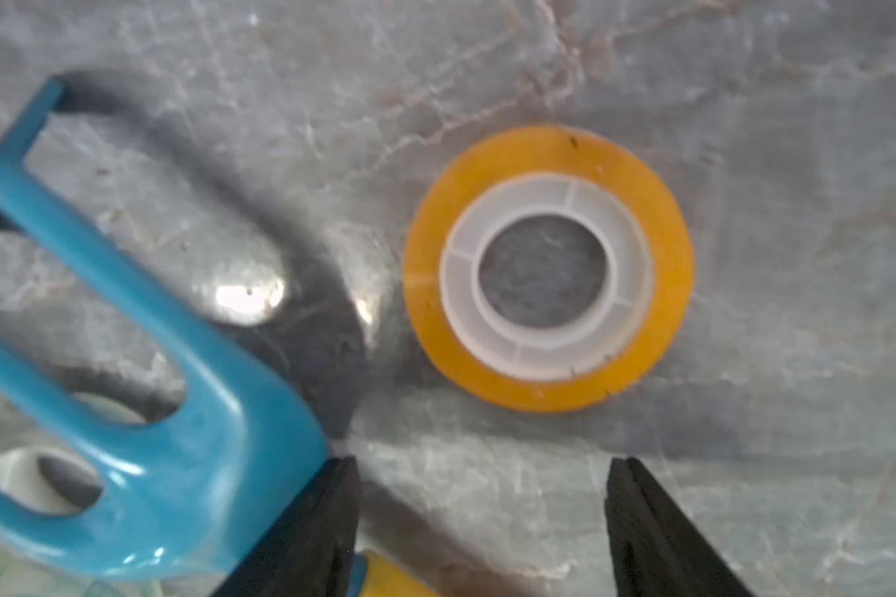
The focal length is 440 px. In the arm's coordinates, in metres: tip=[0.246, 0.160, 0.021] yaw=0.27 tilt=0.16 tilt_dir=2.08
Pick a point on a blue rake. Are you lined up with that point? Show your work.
Blue rake: at (205, 458)
Where the gripper would land: (482, 449)
Gap right in the picture: about -0.050 m
Gap up in the picture: about 0.016 m (as if seen from straight overhead; perspective puts the point's pixel below the landing spot)
Picture right, in the arm's axes = (cos(yaw), sin(yaw)) = (cos(0.27), sin(0.27)) = (0.964, 0.267)
Picture up, in the arm's axes = (-sin(yaw), cos(yaw)) = (-0.267, 0.964)
Move = gap right * picture right + gap up * picture up = -0.050 * (0.964, 0.267) + 0.016 * (-0.267, 0.964) = (-0.052, 0.002) m
Goal = tip + move = (0.246, 0.160) + (-0.052, 0.002) = (0.194, 0.162) m
Length of the move = sqrt((-0.052)^2 + 0.002^2) = 0.052 m
Lined up (within 0.02 m)? 0.052 >= 0.02, so no
